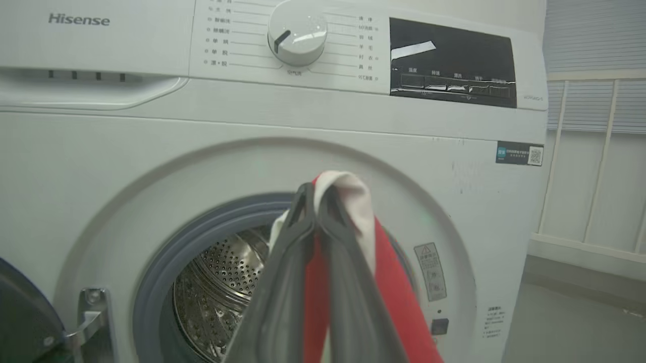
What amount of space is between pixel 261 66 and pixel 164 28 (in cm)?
9.4

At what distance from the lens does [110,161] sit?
0.228 meters

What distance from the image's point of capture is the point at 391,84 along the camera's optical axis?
26.0 centimetres

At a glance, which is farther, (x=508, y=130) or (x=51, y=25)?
(x=508, y=130)

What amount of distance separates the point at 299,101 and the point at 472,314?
34.2 centimetres

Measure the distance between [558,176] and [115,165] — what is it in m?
2.504

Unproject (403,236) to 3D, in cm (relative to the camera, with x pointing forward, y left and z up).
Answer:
(30.1, -9.9, -7.5)

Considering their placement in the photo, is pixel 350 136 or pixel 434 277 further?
pixel 434 277

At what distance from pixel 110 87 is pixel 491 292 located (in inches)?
18.89

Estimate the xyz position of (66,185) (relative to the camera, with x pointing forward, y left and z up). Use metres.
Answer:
(0.225, 0.240, -0.010)

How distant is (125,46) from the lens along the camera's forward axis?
22.0 centimetres

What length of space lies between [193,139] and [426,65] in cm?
25.3

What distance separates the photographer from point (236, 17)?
235mm

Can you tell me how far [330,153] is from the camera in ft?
0.872

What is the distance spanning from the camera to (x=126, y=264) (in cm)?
26.3

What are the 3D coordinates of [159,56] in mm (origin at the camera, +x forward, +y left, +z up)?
(224, 149, 109)

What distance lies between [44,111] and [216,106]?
15.3 cm

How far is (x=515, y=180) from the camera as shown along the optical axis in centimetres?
29.2

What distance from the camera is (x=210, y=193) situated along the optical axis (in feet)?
0.862

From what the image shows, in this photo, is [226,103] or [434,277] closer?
[226,103]

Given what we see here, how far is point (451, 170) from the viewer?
278 mm
